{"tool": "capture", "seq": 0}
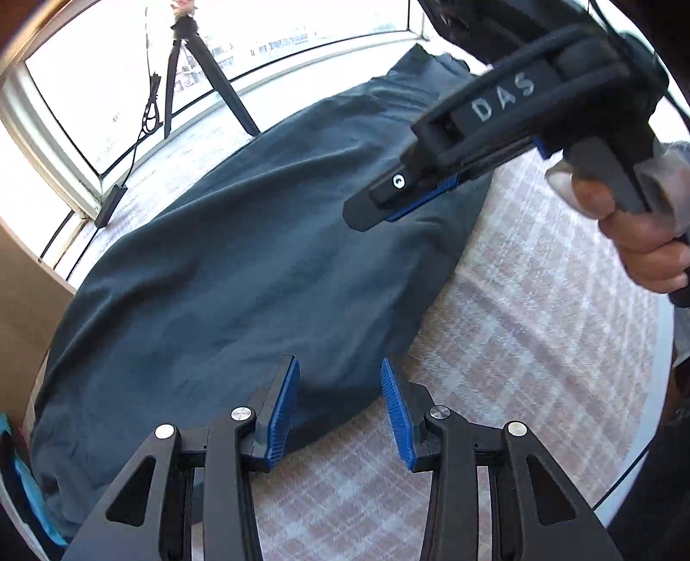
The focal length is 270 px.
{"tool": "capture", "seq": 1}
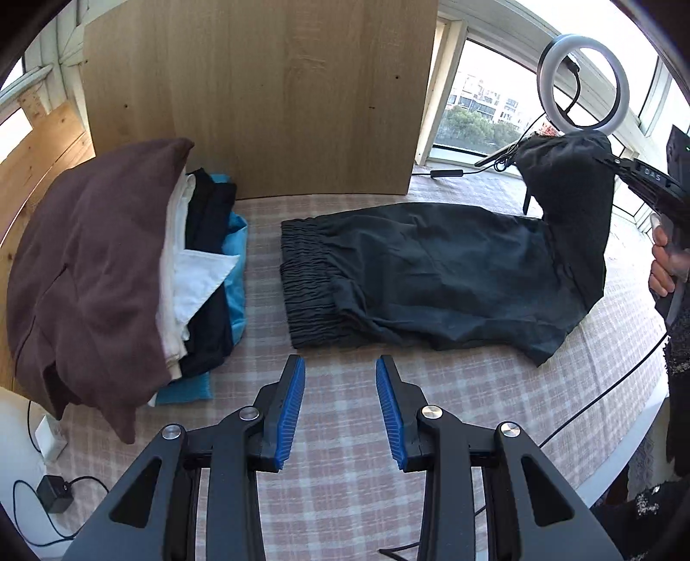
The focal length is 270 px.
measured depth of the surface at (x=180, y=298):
19cm
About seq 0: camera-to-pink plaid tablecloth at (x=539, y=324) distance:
15cm
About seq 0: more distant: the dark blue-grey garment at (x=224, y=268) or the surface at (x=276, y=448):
the dark blue-grey garment at (x=224, y=268)
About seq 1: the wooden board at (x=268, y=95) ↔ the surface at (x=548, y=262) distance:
54cm
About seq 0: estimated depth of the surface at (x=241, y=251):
17cm
